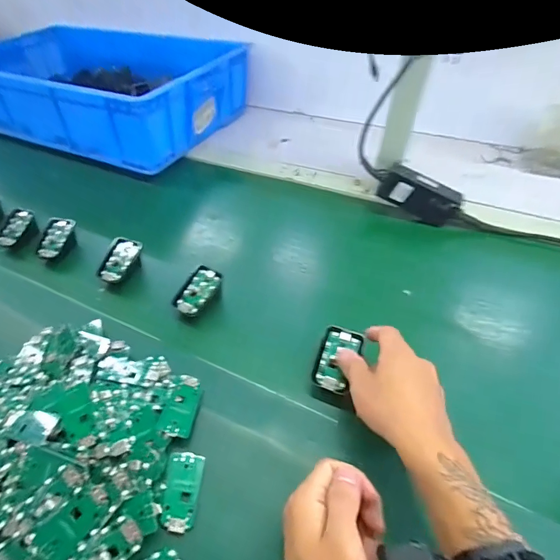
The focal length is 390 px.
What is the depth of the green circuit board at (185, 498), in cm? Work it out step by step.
Edges: (188, 451), (171, 533)
Real size ~ 7.5 cm
Apparent size = sqrt((188 - 171)**2 + (533 - 451)**2) = 84 px
Distance from the camera = focal length * real size / apparent size = 390 * 7.5 / 84 = 34.8 cm
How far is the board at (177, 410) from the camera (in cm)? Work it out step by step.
Edges: (190, 375), (171, 437)
Real size ~ 6.5 cm
Apparent size = sqrt((190 - 171)**2 + (437 - 375)**2) = 65 px
Distance from the camera = focal length * real size / apparent size = 390 * 6.5 / 65 = 39.0 cm
